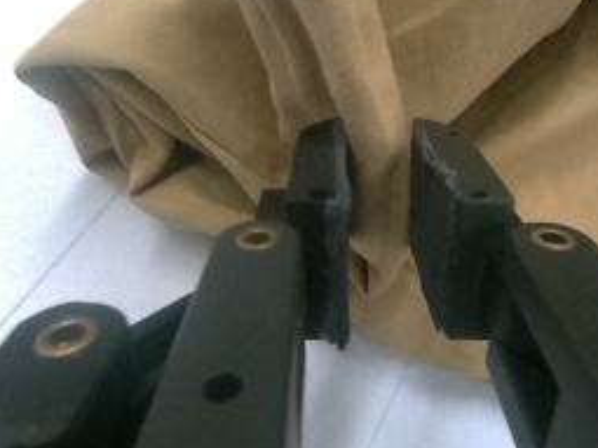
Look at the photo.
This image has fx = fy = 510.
Operator: Camera distance of point x=423, y=224? No need to be exact. Tell me briefly.
Robot: Approximately 90 mm.
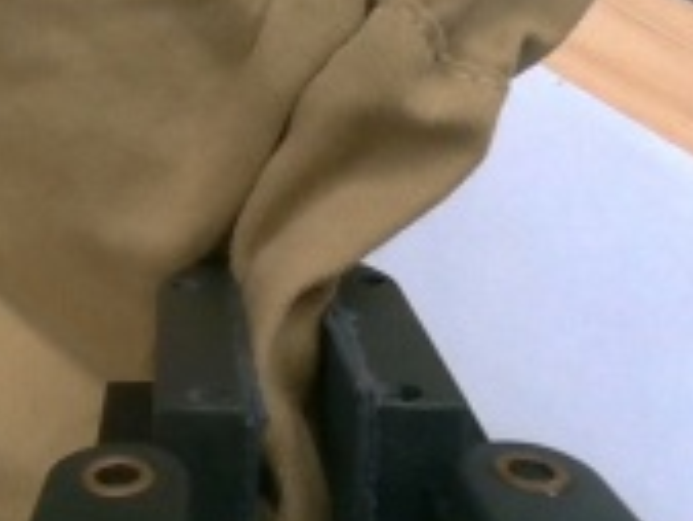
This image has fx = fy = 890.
Operator: Camera distance of point x=649, y=330? No need to be exact. Tell me briefly.
Robot: Approximately 234 mm.
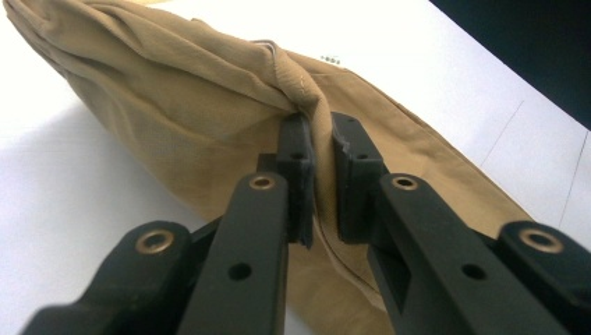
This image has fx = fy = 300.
Operator: Camera distance of point x=55, y=175? No need to be exact. Tell me briefly.
Robot: Approximately 165 mm.
